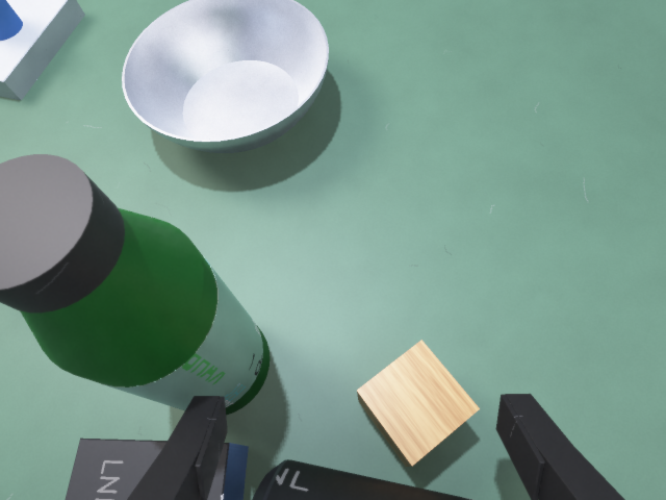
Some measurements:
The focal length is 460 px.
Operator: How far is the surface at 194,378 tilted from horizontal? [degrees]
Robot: about 90 deg
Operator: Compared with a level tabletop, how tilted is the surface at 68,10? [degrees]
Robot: about 89 deg
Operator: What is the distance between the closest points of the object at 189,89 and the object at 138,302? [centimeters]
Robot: about 7.3 centimeters
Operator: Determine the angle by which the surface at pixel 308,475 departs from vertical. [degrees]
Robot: about 22 deg
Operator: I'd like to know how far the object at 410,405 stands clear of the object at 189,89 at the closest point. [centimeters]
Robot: about 12.1 centimeters
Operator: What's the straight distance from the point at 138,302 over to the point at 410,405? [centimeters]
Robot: about 10.2 centimeters
